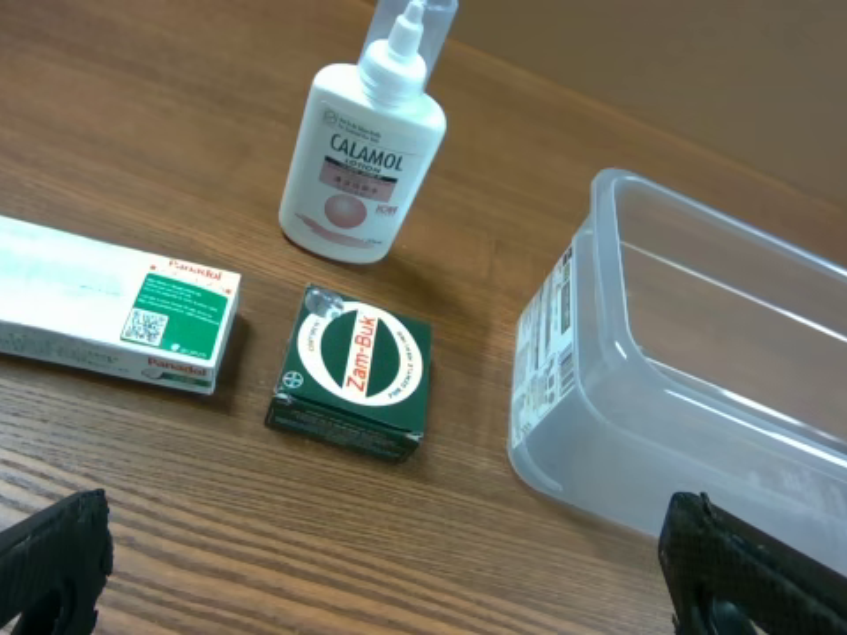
Question: Does a leftward translation of the gripper move it away from the container seen at x=734, y=376? (Y/N)
Answer: Y

Question: Imagine someone sliding the Calamol bottle over to the container seen at x=734, y=376. Right or left, in the image?
Answer: Right

Question: As seen in this image, should the gripper go up or down to move toward the Calamol bottle?
Answer: Up

Question: Depth from the camera, the container seen at x=734, y=376 as reference: is the small green Zam-Buk box seen at x=350, y=388 farther or closer?
Answer: Closer

Question: So in this shot, is the container seen at x=734, y=376 right or left of the small green Zam-Buk box seen at x=350, y=388?
Answer: Right

Question: Toward the small green Zam-Buk box seen at x=350, y=388 in the image: is the Calamol bottle moved up or down?
Answer: Down

Question: The container seen at x=734, y=376 remains still. In the picture, must the Calamol bottle travel down or up to get to it?
Answer: Down

Question: With a forward move of 0.4 m, do the fingertips end up beyond where they'd be level with the Calamol bottle? (Y/N)
Answer: Y

